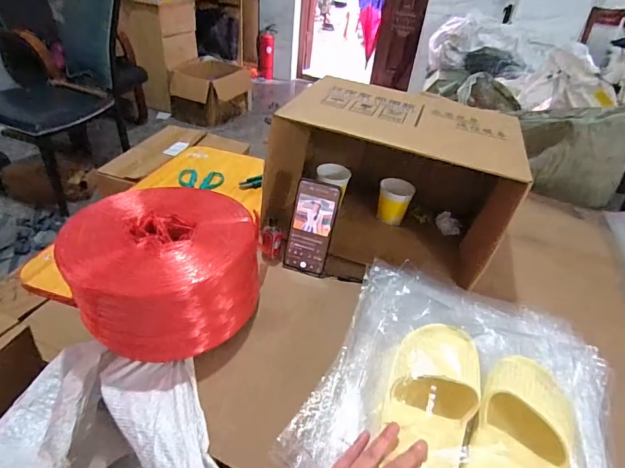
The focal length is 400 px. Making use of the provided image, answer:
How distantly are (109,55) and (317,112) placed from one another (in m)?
1.889

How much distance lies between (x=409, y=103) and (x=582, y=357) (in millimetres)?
525

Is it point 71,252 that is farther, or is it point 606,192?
point 606,192

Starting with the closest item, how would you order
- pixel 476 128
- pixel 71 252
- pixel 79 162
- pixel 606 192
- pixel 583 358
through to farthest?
pixel 71 252 < pixel 583 358 < pixel 476 128 < pixel 606 192 < pixel 79 162

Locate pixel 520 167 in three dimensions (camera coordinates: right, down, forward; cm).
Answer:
(31.8, -10.2, 61.5)

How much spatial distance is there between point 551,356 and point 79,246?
698 millimetres

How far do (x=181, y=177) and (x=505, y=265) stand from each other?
0.752m

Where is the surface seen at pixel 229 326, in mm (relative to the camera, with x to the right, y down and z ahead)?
(-122, 135, 588)

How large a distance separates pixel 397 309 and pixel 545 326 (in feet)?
0.877

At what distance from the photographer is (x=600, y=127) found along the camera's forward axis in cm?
103.6

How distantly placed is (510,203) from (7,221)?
6.887 ft

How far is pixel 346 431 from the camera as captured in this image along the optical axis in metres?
0.476

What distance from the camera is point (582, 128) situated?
1042 mm

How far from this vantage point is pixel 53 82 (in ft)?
6.690

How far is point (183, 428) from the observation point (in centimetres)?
46.9

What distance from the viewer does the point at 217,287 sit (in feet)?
1.767

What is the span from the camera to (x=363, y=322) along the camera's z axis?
1.978 ft

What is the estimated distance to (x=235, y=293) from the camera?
56.7cm

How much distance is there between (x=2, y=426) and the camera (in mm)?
553

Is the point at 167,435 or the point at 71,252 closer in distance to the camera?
the point at 167,435

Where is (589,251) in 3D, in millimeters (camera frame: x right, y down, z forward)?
(682, 43, 988)

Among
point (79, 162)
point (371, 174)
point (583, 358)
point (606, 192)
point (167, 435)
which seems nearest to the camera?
point (167, 435)

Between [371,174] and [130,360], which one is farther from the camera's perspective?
[371,174]
